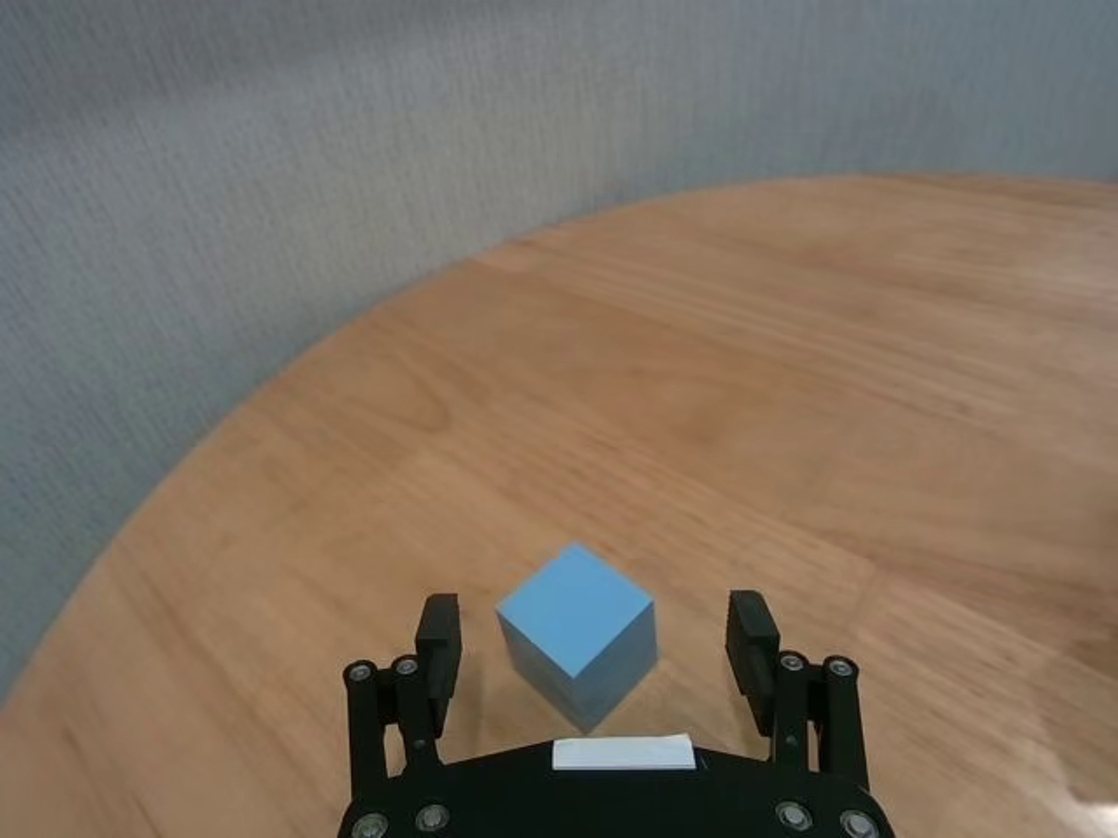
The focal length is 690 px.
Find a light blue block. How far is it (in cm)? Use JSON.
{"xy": [577, 624], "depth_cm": 17.3}
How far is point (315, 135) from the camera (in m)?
0.323
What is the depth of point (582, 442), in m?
0.268
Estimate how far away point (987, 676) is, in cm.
17.9
